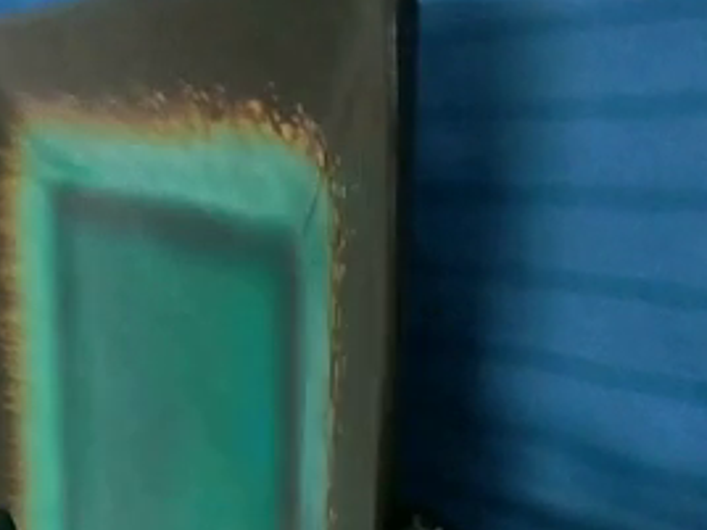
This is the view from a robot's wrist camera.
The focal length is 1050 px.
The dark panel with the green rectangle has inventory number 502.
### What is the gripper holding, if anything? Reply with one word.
Nothing

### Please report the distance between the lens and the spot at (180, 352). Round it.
Around 19 centimetres.

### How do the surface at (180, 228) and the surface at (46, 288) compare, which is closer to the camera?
The surface at (180, 228).

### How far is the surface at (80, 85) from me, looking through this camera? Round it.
Around 21 centimetres.

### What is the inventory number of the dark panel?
The dark panel's inventory number is 502.

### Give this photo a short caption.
Green rectangle beside striped blue surface

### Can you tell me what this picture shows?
A blurry close-up shows a green rectangular shape with a rough brownish-orange edge on a dark panel, next to a blue surface with darker stripes.

